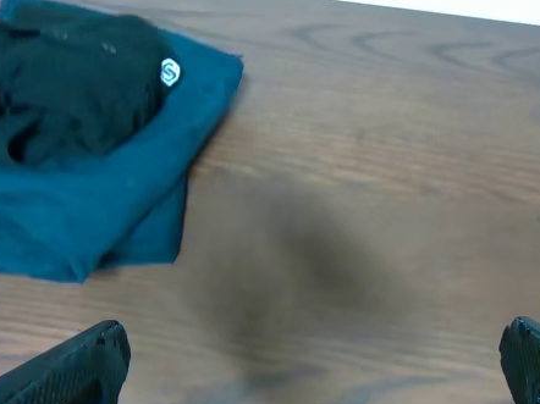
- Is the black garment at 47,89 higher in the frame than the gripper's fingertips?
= yes
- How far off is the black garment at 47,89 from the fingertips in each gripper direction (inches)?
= left by 7.9; up by 0.7; forward by 8.9
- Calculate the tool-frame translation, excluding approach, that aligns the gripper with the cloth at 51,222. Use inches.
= left by 7.3; down by 2.5
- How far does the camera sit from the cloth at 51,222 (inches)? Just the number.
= 10.9
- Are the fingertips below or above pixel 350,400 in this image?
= above
